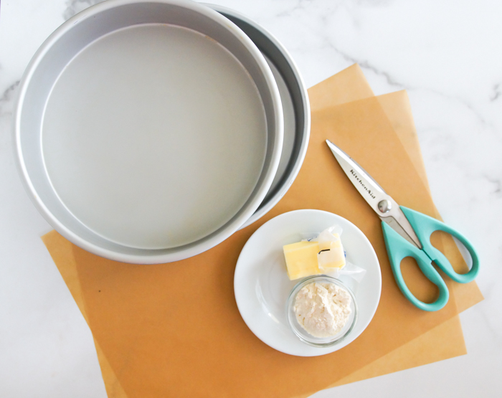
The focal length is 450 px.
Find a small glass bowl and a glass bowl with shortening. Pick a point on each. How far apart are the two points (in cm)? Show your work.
Small glass bowl: at (302, 331), depth: about 45.7 cm
Glass bowl with shortening: at (321, 310), depth: about 44.5 cm
Difference in the image plane: about 3.0 cm
Depth difference = 45.7 - 44.5 = 1.2 cm
Straight-line distance = sqrt(difference in the image plane^2 + depth difference^2) = sqrt(3.0^2 + 1.2^2) = 3.2 cm
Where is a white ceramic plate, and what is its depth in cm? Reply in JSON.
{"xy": [277, 287], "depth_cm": 47.1}
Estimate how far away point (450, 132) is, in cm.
50.1
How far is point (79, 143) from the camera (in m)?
0.39
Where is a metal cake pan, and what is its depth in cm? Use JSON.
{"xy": [290, 107], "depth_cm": 43.7}
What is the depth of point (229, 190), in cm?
39.5
